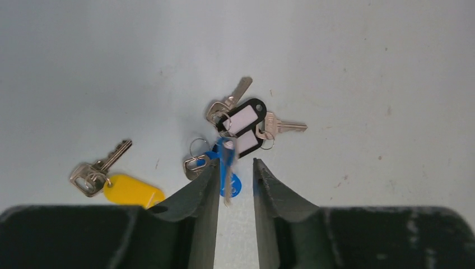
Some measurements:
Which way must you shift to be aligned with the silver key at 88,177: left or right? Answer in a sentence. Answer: For alignment with the silver key at 88,177, the direction of travel is left.
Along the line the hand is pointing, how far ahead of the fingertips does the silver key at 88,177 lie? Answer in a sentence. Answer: The approach depth from the fingertips to the silver key at 88,177 is about 0.012 metres.
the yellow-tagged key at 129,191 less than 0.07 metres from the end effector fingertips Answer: no
